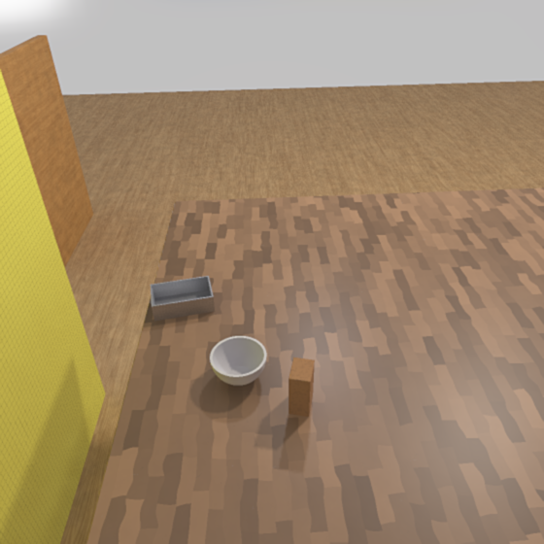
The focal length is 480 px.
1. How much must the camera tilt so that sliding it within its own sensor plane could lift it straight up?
35°
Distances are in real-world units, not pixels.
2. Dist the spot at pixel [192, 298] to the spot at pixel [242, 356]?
19 cm
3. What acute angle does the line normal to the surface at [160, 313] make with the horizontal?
0°
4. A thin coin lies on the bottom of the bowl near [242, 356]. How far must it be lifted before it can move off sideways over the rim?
4 cm
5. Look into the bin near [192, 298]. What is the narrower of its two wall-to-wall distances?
6 cm
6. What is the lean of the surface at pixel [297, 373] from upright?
90°
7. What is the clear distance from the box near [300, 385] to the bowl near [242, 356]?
5 cm
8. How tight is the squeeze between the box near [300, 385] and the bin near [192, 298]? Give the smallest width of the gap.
23 cm
